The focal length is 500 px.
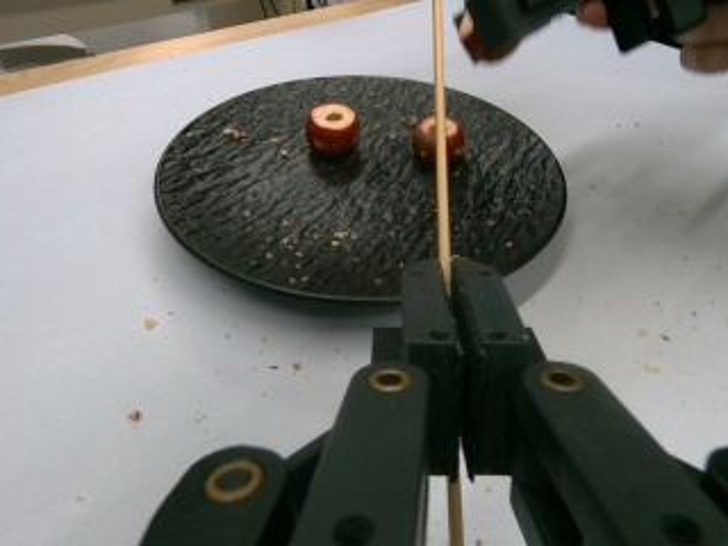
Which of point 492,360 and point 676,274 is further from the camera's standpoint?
point 676,274

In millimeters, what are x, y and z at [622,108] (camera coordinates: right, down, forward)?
(199, -127, 367)

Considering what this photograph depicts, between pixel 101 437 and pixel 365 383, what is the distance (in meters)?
0.142

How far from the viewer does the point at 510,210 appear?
24.2cm

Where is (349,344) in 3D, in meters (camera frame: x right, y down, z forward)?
(-0.006, 0.029, 0.201)

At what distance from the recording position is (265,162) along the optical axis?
279mm

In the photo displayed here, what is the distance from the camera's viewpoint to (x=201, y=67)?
0.392 metres

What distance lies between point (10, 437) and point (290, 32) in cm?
39.6

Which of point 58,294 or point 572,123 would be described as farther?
point 572,123

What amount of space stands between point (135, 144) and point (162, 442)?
0.208 metres

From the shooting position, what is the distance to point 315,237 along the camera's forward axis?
0.233 meters

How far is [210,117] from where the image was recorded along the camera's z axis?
0.956 ft

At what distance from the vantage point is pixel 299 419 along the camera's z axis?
0.178m

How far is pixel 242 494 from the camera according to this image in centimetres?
5.5

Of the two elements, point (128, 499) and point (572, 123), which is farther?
point (572, 123)

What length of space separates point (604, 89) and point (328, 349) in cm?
33.4

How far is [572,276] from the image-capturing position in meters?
0.232
